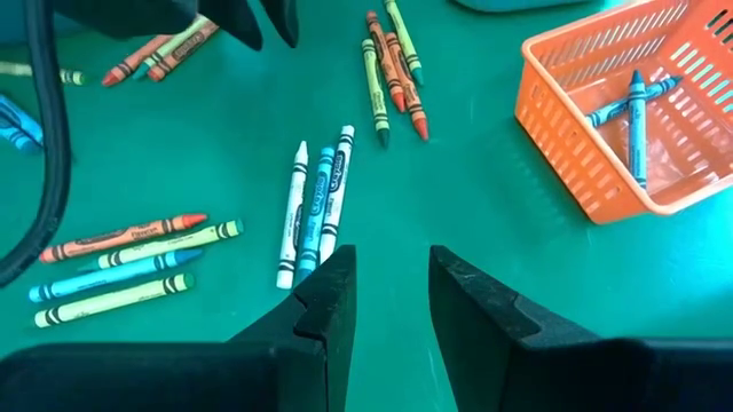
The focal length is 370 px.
- Which direction of camera yaw, right or left, would take the blue crayon at (x=44, y=292) farther from the middle of the image?
- right
- Suppose each object is pasted where the other one was. Is the blue crayon at (x=44, y=292) now to the right or left of the orange crayon at (x=372, y=23)?
- right
- If a cursor that belongs on the orange crayon at (x=372, y=23) sat on the red-orange crayon at (x=158, y=228) instead, which way would it be off, right or left?
- left
- With y measured upward from the image's bottom edge, which of the orange crayon at (x=372, y=23) or the blue crayon at (x=44, y=292) comes first when sorting by y descending?
- the orange crayon
